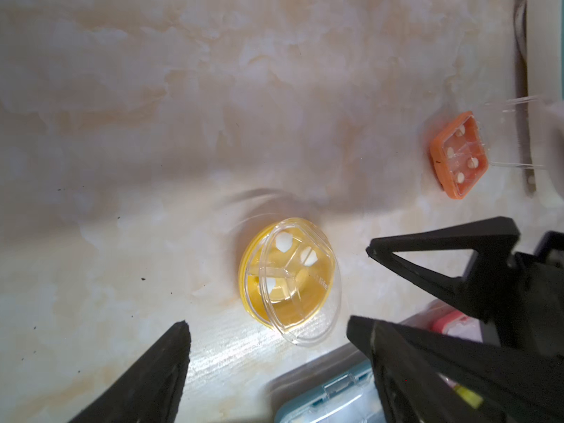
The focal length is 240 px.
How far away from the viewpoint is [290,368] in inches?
7.67

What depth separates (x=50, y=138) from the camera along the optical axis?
12.2 centimetres

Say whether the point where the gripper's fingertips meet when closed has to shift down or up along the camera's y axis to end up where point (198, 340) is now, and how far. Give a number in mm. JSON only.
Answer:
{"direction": "down", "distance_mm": 34}

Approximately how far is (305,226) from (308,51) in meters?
0.128

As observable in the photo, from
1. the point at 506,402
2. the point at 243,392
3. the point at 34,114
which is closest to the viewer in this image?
the point at 506,402

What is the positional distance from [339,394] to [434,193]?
20.4 cm

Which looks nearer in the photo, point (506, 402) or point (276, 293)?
point (506, 402)

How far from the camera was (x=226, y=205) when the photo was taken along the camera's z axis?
6.47 inches

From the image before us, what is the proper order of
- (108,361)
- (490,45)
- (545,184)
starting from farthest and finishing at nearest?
(545,184) > (490,45) > (108,361)

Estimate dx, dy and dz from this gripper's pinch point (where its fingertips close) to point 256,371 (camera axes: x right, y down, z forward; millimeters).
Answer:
(-17, 66, 86)

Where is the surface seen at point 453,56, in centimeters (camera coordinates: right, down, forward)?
(18.3, -15.6, 25.5)

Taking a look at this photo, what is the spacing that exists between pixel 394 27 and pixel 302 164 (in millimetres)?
155

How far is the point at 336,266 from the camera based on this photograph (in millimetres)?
208

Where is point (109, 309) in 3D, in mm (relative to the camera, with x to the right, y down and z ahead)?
(-103, 55, 139)

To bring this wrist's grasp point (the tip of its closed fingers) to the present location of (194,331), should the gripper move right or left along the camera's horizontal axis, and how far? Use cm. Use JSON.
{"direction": "left", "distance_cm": 5.7}

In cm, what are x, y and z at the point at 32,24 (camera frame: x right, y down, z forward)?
(-12.9, -9.0, 11.6)

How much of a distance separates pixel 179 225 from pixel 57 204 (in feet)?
0.208

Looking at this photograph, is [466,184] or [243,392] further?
[466,184]

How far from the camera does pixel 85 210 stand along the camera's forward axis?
0.131m

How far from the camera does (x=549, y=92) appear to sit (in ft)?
0.965

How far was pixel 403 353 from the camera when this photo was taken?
78 millimetres

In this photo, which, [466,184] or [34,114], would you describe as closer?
[34,114]

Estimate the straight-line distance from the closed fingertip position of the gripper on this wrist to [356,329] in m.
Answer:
0.052

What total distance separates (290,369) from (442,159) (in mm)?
229

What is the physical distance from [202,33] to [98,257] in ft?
0.475

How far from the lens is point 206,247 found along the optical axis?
6.32 inches

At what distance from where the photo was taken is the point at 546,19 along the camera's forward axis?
0.280 metres
